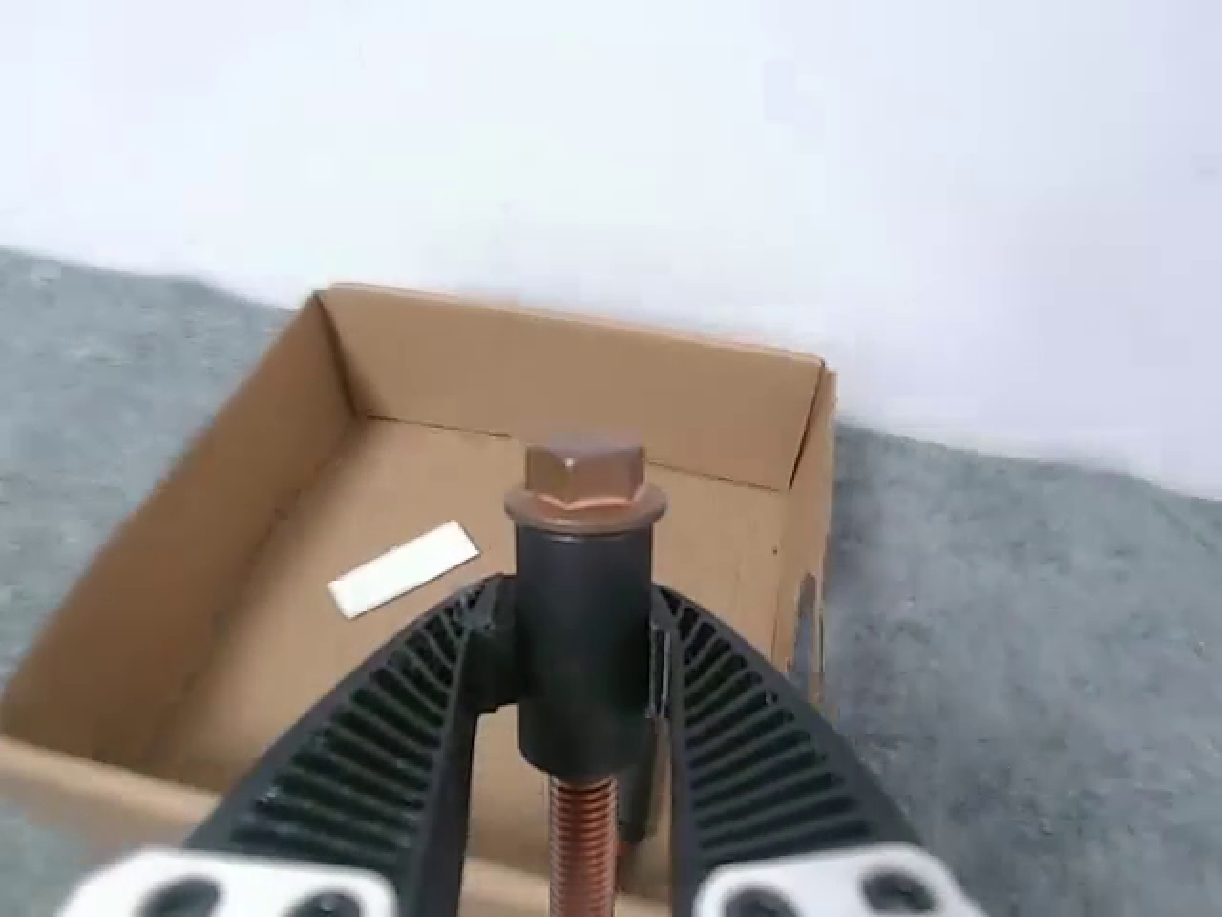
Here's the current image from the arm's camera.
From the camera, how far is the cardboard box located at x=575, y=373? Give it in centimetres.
That's 31.5 cm.

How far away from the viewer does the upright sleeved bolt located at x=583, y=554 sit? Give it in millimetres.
That's 108 mm.

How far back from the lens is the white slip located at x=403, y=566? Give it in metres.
Looks like 0.308 m.

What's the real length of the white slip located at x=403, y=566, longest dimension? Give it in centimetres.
Roughly 5.2 cm.

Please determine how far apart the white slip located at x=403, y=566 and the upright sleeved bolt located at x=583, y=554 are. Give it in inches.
Somewhere around 8.5 in.

